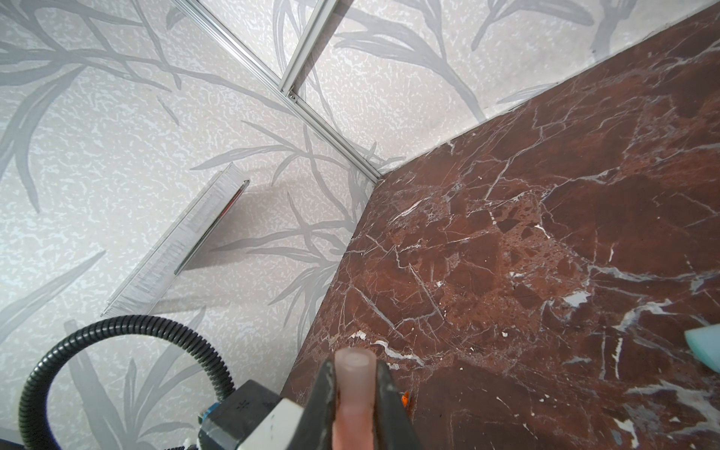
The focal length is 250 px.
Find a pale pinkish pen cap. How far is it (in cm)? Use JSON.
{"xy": [356, 363], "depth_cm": 8.7}
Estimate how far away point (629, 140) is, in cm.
29.7
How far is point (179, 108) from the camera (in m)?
0.634
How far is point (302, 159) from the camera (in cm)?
78.6
